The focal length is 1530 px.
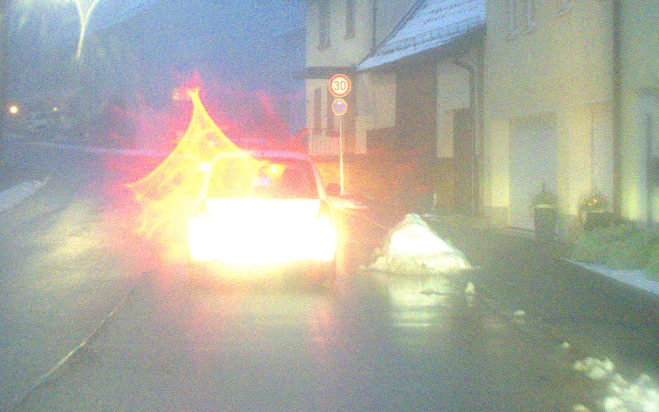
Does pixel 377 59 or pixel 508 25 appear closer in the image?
pixel 508 25

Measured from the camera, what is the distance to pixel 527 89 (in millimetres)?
27508

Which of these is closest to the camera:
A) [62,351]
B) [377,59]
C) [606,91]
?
[62,351]

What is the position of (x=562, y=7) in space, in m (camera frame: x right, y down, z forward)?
(3.85, -3.25, 25.24)

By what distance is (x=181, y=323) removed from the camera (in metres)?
12.9

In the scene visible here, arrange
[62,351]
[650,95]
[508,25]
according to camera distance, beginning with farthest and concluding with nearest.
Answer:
[508,25], [650,95], [62,351]

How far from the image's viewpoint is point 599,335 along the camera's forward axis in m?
11.8

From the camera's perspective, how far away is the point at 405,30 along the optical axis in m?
40.3

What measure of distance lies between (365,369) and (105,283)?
622cm

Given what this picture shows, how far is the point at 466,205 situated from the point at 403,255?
1540 cm

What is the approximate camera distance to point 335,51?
45767 millimetres

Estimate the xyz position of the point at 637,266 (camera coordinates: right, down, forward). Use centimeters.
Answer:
(341, 67, 1694)

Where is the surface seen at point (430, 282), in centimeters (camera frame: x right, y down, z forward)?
(119, 88, 1789)

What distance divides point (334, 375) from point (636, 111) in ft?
39.0

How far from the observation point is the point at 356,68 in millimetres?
40293

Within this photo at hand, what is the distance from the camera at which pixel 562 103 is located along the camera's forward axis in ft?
82.4

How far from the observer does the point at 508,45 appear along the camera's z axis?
29259 millimetres

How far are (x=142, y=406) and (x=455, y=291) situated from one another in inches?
378

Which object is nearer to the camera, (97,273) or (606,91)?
(97,273)

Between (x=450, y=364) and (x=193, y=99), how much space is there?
6232 cm

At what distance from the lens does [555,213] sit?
2434 centimetres

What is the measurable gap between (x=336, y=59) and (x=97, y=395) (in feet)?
103

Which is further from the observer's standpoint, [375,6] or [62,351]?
[375,6]
